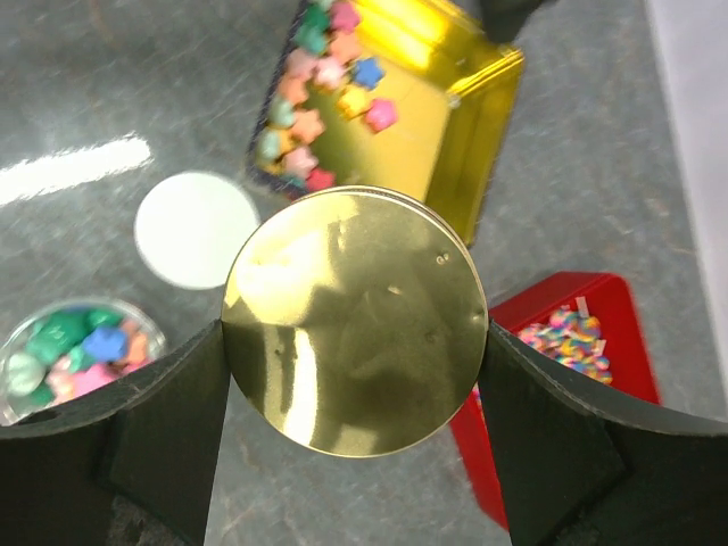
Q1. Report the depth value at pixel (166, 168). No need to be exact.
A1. approximately 0.30m

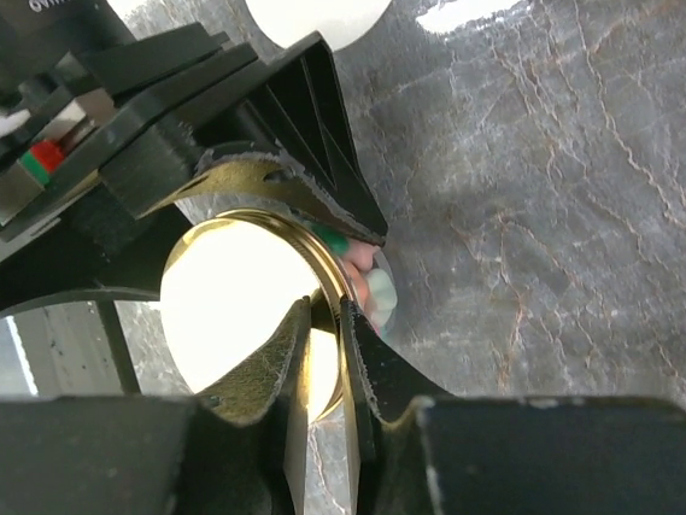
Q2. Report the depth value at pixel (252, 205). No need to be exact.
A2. approximately 0.23m

